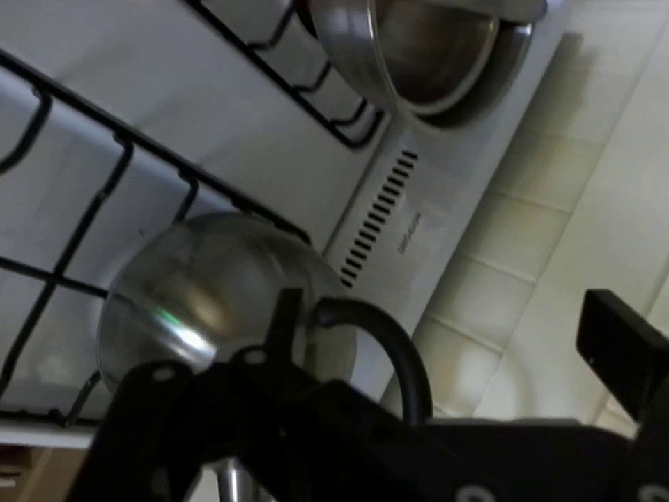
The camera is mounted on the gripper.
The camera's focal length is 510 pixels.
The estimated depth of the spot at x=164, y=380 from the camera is 10.5 cm.
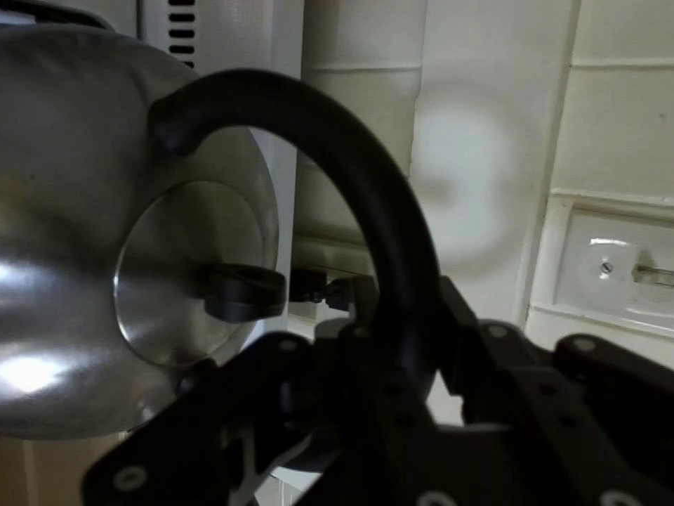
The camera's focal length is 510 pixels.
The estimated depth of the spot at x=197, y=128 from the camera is 14.7 cm.
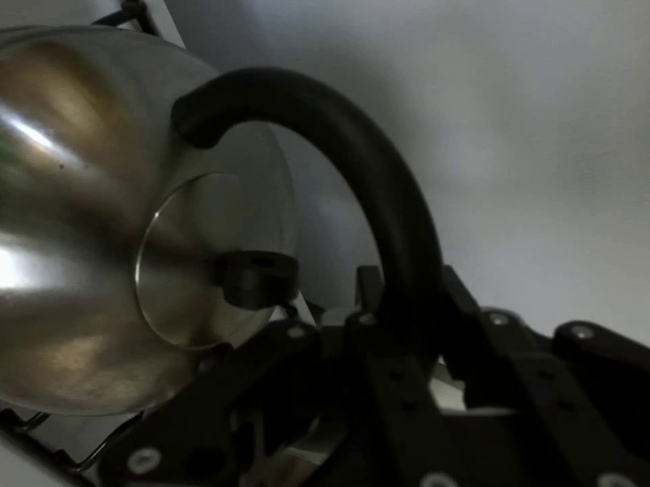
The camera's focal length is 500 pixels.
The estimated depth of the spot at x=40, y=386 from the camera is 17.3 cm.
